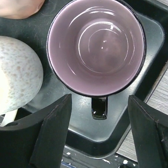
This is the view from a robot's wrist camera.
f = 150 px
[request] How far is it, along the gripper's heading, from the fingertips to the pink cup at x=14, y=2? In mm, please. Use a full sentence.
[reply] Projected onto the approach axis, the distance from the fingertips to the pink cup at x=14, y=2 comes to 75 mm.
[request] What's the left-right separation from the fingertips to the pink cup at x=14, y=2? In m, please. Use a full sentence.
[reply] The side-to-side move that centers the gripper on the pink cup at x=14, y=2 is 0.088 m left.
